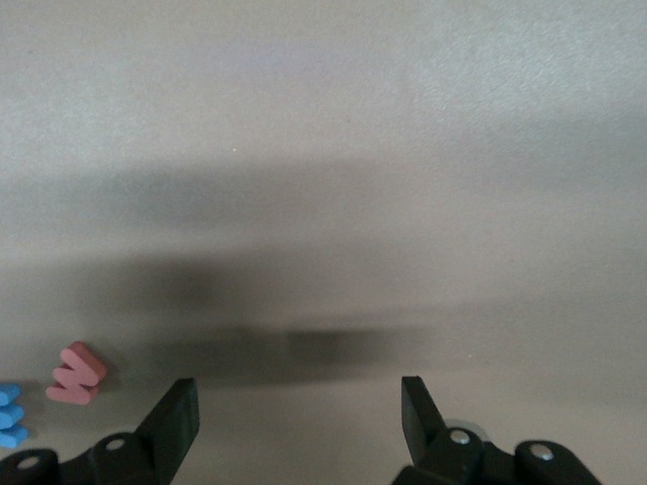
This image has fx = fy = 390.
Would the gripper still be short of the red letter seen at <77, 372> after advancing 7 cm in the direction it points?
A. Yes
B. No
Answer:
B
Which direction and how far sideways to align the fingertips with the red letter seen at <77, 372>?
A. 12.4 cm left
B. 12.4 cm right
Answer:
A
